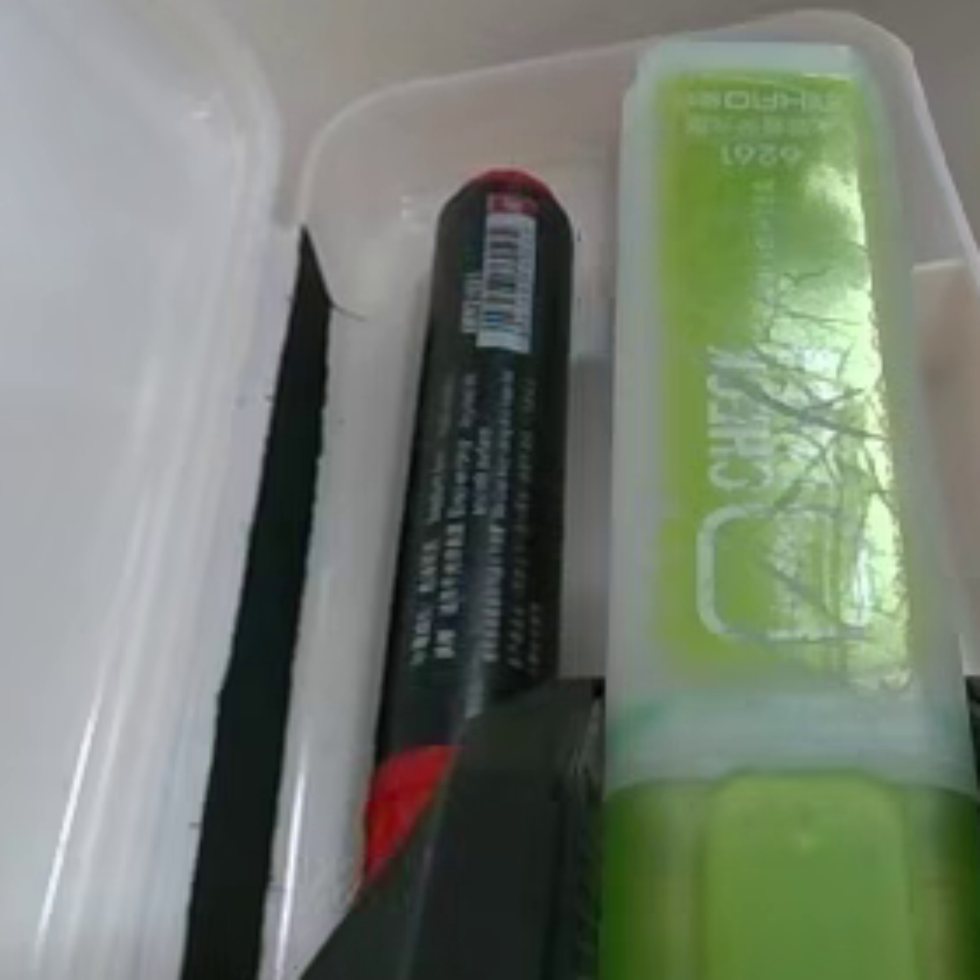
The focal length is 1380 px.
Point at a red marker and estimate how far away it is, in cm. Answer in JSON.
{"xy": [463, 495], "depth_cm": 14.5}
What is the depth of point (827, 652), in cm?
9.1
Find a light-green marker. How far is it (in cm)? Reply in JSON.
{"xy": [778, 561], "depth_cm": 9.6}
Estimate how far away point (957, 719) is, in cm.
9.0
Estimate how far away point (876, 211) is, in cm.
12.1
